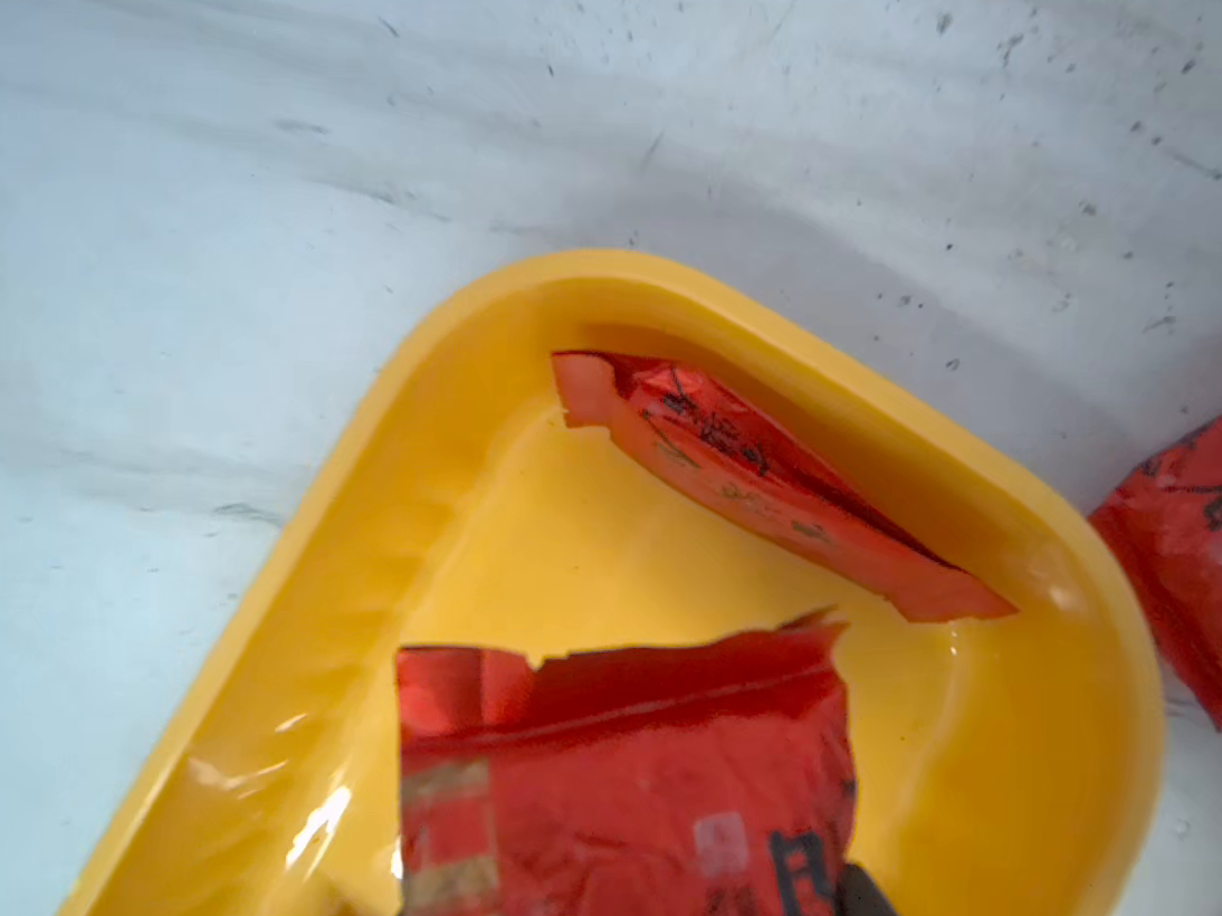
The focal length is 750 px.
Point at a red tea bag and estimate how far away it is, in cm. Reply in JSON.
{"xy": [623, 794], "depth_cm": 7.8}
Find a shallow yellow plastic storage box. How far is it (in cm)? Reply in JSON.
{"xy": [483, 525], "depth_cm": 20.9}
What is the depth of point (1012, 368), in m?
0.21
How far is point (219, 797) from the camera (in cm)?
16.5
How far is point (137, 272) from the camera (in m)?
0.22
